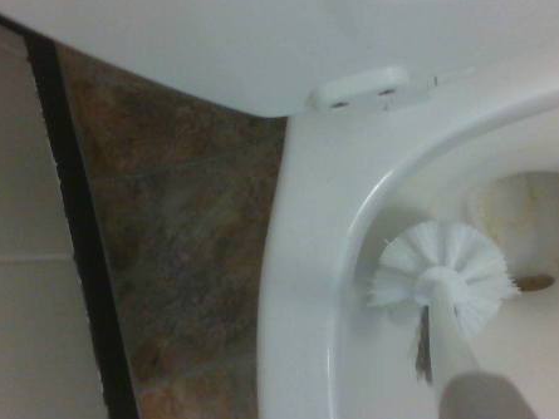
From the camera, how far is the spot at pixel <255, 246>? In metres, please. Around 0.700 metres
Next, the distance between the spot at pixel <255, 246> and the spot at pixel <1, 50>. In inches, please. Around 10.6 inches
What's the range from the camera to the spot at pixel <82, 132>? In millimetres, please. Around 696 millimetres
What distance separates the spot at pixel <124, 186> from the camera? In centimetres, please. Around 69.8 centimetres
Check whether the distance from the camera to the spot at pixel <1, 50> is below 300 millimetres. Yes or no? No
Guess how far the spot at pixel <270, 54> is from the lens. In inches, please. Around 9.9 inches
